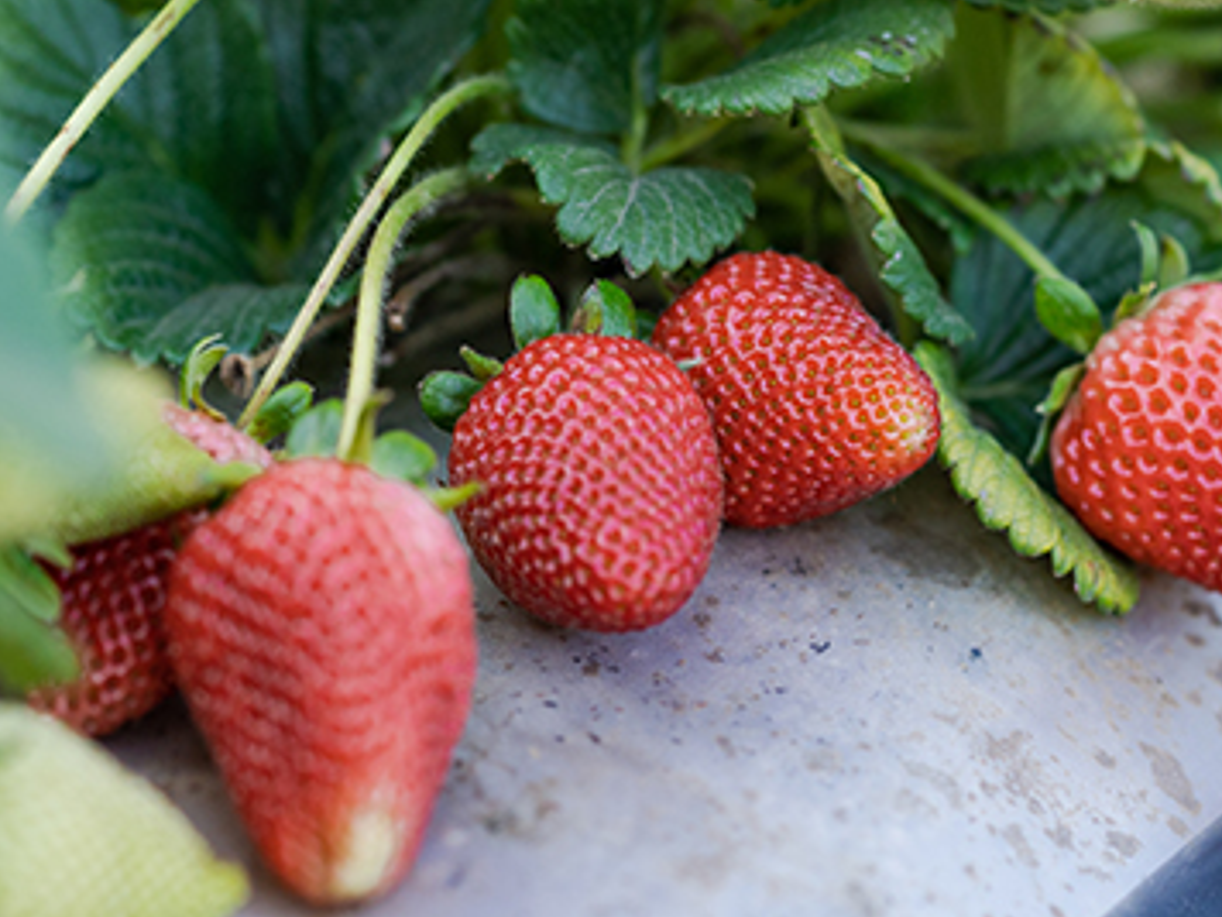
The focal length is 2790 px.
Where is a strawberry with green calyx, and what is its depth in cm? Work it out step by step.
Pixel: (334, 637)
Opposite edges: (314, 898), (410, 190)
Apparent size = √((410 - 314)² + (898 - 190)²) = 714 px
Real size ≈ 7.2 cm
Depth = focal length · real size / apparent size = 2790 · 7.2 / 714 = 28.1 cm
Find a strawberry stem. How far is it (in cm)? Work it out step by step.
Pixel: (358, 231)
Opposite edges: (238, 424), (471, 77)
Apparent size = √((471 - 238)² + (424 - 77)²) = 418 px
Real size ≈ 5.1 cm
Depth = focal length · real size / apparent size = 2790 · 5.1 / 418 = 34.0 cm
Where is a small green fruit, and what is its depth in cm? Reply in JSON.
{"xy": [66, 863], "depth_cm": 26.3}
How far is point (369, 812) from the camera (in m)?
0.28
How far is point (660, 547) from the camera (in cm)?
31.4
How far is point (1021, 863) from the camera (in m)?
0.32
